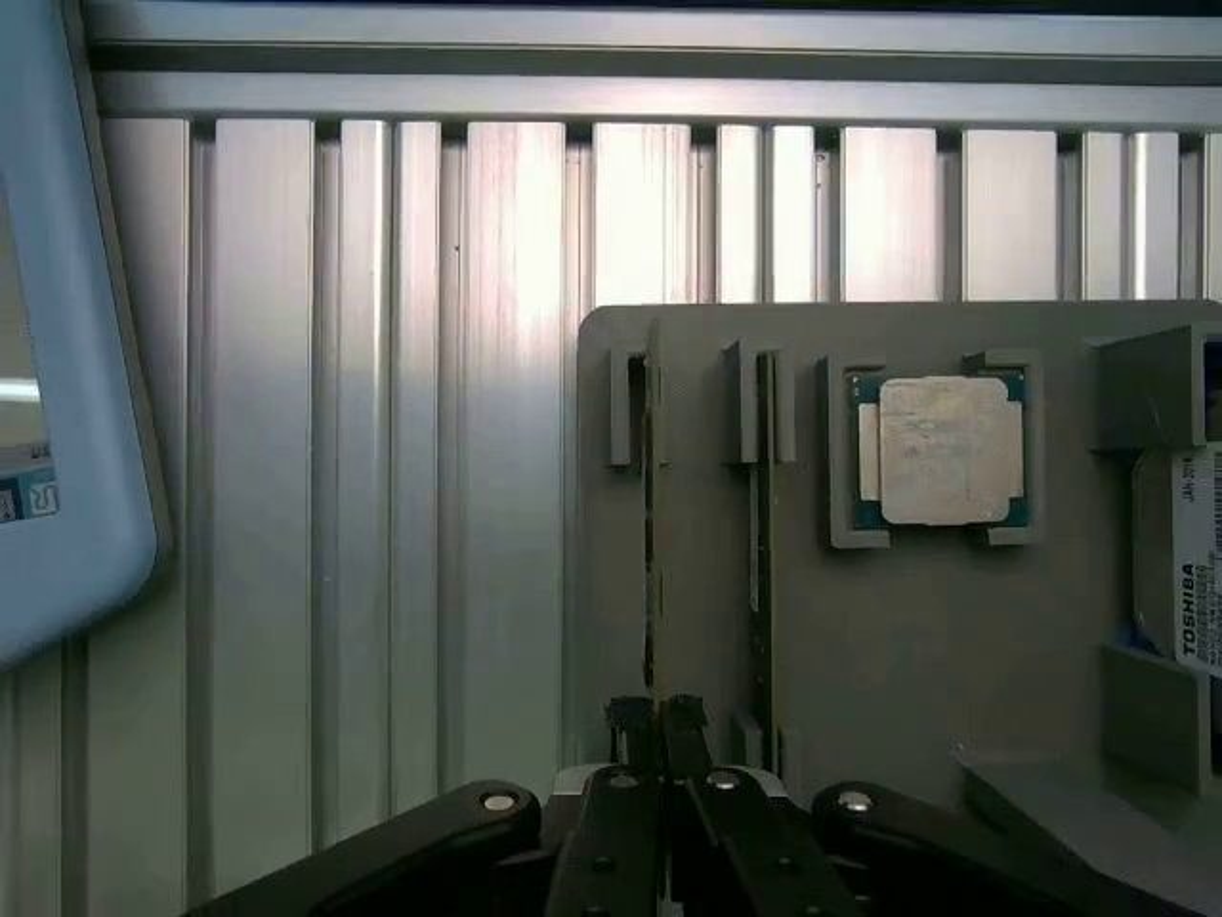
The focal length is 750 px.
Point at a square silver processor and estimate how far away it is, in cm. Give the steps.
Location: (948, 440)
Edge pixels: (941, 377), (941, 524)
Size in the image = 524 - 377 = 147 px
Physical size ≈ 4.3 cm
Distance from the camera = focal length · physical size / size in the image = 750 · 4.3 / 147 = 21.9 cm
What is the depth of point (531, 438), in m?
0.238
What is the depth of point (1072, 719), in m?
0.232
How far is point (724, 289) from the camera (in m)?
0.239
